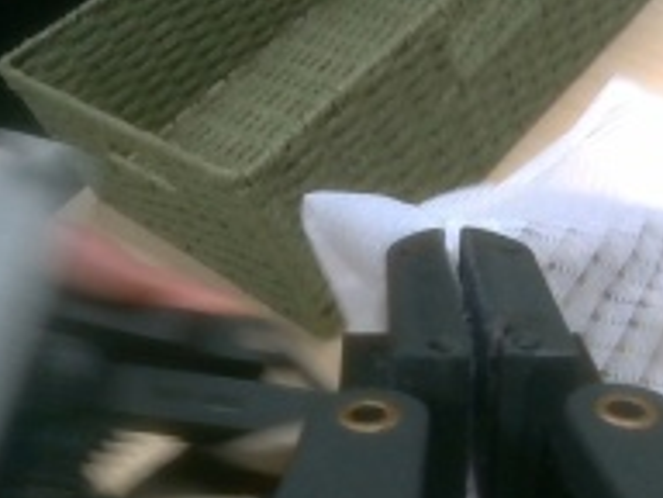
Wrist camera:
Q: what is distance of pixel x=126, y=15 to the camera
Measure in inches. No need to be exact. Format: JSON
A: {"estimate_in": 21}
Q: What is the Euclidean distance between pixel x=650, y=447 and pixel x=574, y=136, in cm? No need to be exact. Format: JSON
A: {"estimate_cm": 40}
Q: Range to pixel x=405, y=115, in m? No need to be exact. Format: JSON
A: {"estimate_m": 0.38}
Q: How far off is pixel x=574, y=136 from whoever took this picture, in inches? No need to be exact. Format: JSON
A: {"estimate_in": 17}
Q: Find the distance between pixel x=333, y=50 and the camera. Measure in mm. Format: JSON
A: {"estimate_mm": 585}
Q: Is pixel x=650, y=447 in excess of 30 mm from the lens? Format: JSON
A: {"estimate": true}
